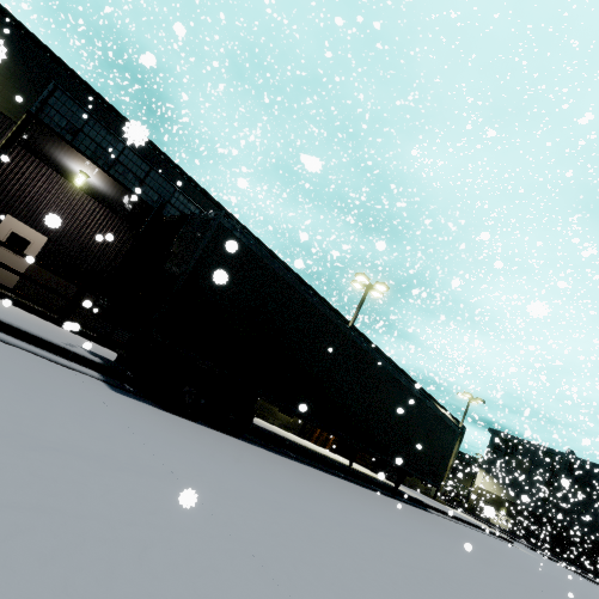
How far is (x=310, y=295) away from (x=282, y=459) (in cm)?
398

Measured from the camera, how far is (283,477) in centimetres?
639

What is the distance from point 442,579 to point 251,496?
9.37 feet

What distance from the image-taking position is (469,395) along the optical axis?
1357 inches

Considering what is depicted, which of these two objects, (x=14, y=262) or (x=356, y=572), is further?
(x=14, y=262)

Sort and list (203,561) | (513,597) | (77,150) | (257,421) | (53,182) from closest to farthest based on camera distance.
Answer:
1. (203,561)
2. (513,597)
3. (77,150)
4. (257,421)
5. (53,182)

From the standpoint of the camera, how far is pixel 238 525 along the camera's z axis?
2.96 meters

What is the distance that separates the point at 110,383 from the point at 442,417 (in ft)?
44.0

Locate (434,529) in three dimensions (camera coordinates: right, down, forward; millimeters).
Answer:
(3788, 6473, 10436)

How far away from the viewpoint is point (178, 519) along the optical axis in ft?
8.26

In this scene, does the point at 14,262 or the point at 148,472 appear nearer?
the point at 148,472

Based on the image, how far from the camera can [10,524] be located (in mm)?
1590

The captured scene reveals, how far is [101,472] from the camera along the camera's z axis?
8.70 ft

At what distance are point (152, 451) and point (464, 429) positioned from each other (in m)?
41.5

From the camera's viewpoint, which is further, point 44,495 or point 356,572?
point 356,572

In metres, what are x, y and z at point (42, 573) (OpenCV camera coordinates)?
(-0.99, 1.05, 1.40)

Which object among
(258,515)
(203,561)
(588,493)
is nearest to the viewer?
(203,561)

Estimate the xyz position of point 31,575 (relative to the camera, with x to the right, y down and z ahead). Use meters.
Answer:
(-1.00, 1.03, 1.36)

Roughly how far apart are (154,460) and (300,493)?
9.62 feet

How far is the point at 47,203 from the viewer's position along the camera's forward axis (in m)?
15.3

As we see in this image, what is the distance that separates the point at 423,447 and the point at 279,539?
44.2 feet

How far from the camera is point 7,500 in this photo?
1.75 m

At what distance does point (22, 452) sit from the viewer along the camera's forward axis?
2.35 meters
